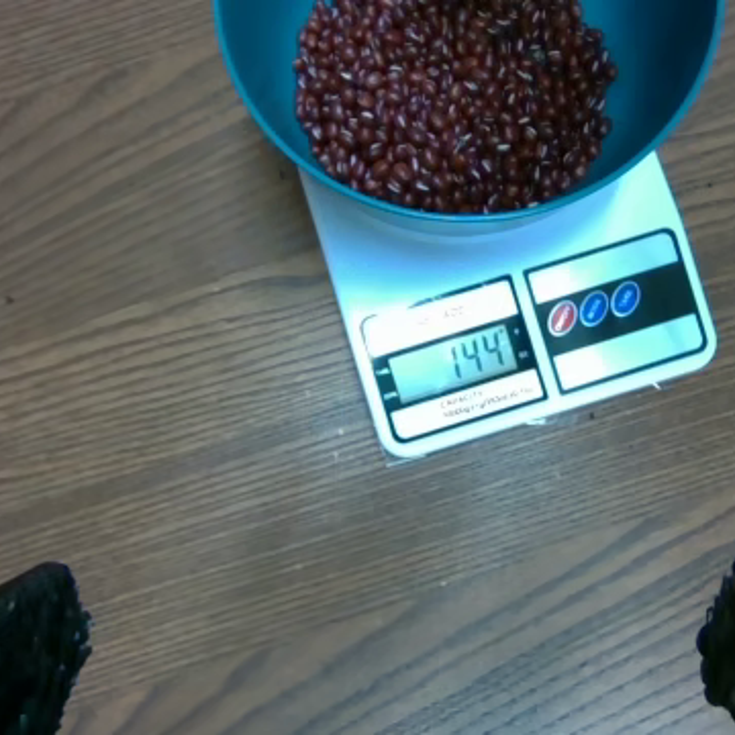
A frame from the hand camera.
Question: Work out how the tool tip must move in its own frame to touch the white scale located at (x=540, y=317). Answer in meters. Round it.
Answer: right by 0.06; down by 0.03; forward by 0.19

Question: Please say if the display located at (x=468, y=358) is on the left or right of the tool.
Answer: right

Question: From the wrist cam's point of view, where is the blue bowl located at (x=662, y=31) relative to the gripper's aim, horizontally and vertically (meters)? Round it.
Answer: right by 0.09; up by 0.08

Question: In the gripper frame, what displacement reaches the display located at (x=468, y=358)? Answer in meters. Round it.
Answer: right by 0.03; down by 0.05; forward by 0.19

